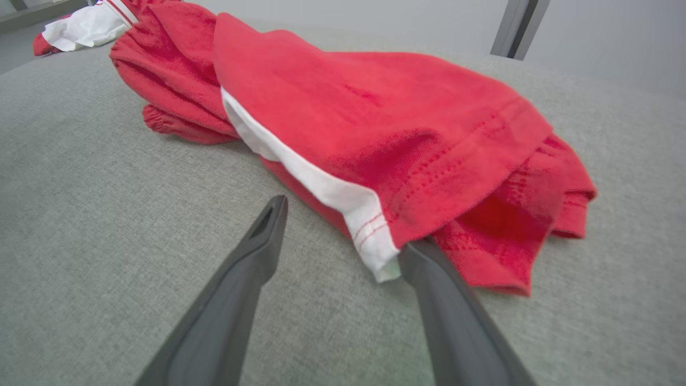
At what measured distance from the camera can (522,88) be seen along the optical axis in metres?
0.22

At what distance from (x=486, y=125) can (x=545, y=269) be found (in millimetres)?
73

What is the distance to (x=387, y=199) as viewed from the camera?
9.3 cm

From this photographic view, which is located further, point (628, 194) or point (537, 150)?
point (628, 194)

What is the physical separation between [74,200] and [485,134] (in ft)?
0.72

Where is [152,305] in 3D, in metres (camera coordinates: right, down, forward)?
(-0.082, 0.050, 0.110)

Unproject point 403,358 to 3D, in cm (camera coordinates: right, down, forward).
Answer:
(2.2, 6.1, 9.4)

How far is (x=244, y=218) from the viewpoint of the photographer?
5.28 inches

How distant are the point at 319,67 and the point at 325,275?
0.308ft

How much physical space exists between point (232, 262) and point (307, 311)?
1.80 inches

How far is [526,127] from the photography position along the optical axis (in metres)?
0.09

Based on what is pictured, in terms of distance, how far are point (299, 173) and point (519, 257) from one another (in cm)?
9.7

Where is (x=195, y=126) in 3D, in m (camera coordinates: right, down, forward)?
(-0.091, -0.040, 0.161)

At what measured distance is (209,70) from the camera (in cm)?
15.5

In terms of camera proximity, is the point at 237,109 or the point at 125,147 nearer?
the point at 237,109

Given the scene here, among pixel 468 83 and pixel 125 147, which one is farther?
pixel 125 147

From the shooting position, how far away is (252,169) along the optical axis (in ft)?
0.51

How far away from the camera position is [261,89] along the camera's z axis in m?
0.12

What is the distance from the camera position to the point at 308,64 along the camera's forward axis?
0.12 m

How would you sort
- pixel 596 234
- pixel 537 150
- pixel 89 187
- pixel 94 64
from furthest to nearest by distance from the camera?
pixel 94 64, pixel 89 187, pixel 596 234, pixel 537 150

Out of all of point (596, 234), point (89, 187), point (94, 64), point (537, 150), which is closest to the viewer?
point (537, 150)

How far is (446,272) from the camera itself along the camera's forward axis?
0.243 feet
